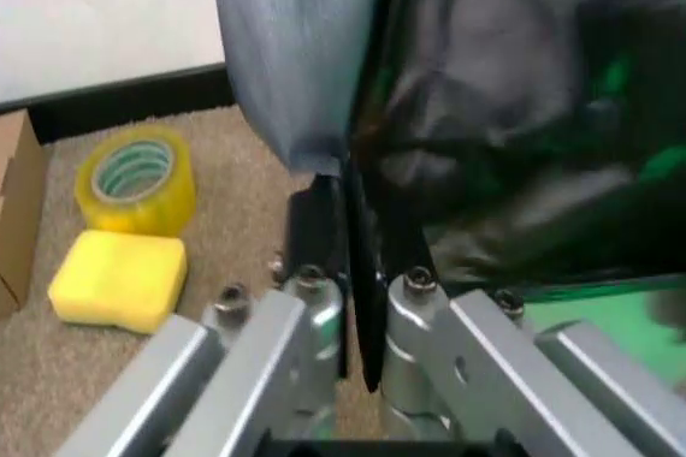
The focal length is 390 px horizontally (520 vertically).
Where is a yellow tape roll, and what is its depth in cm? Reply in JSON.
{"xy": [139, 171], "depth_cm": 46.7}
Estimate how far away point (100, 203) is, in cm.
39.3
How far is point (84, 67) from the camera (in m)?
0.501
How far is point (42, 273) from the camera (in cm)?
39.0
